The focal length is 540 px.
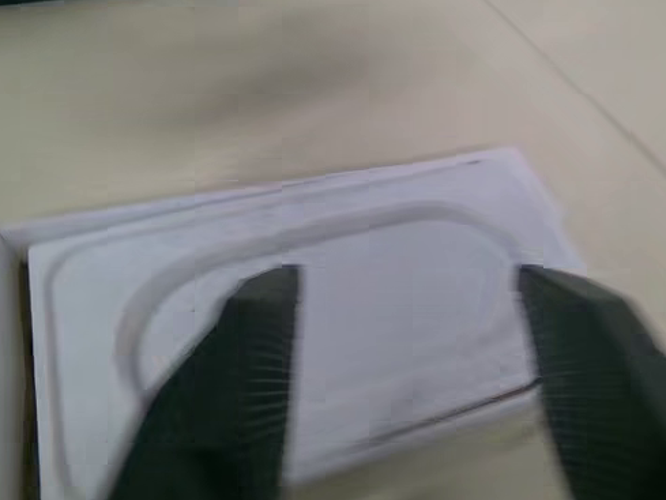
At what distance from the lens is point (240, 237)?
0.524 feet

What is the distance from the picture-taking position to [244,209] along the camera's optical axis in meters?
0.17

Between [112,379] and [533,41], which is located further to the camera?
[533,41]

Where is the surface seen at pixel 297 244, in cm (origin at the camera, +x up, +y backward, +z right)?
(0.2, -15.9, -1.0)

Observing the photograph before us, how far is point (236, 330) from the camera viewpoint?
0.244 feet

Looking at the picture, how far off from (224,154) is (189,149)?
1.2 centimetres

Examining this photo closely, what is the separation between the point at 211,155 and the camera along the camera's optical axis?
197 mm

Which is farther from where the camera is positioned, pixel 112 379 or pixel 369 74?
pixel 369 74

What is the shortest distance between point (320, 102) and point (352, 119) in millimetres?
17

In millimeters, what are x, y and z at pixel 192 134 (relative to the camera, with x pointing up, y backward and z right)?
(44, -205, -53)

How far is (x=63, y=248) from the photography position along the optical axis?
0.15 m

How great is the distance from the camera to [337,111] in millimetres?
230

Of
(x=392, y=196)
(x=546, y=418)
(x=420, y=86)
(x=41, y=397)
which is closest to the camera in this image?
(x=546, y=418)

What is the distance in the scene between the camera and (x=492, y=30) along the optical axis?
288 mm

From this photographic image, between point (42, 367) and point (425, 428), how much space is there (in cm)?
9.0

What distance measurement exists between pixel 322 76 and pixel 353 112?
0.03m

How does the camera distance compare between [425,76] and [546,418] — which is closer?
[546,418]

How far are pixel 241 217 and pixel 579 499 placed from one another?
12.0 centimetres

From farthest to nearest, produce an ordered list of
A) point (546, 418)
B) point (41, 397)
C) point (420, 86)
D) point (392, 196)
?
point (420, 86) → point (392, 196) → point (41, 397) → point (546, 418)

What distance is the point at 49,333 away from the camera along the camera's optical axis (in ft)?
0.44

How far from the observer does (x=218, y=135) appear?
20.8 cm

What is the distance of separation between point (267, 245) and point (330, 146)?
0.07 meters

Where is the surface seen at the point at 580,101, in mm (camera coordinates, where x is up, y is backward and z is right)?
(75, -264, 126)
